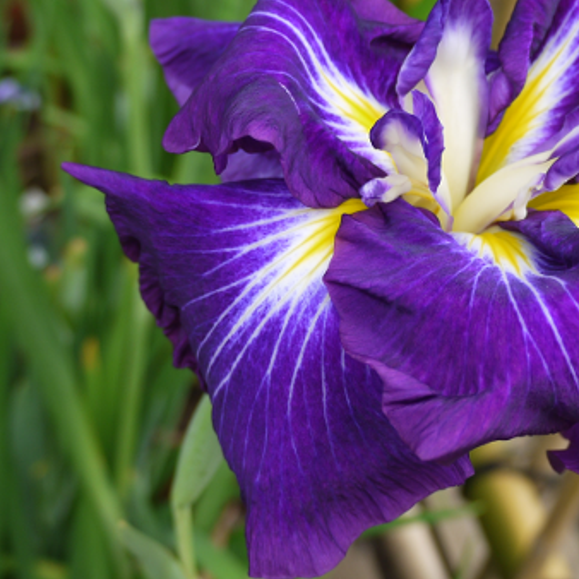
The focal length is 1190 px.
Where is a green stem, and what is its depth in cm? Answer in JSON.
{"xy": [131, 384], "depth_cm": 34.6}
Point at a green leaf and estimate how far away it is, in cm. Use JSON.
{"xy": [197, 456], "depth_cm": 25.5}
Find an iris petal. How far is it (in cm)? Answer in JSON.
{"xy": [271, 362], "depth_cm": 23.2}
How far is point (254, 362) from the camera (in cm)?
23.3
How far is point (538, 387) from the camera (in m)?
0.22
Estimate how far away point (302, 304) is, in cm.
23.9
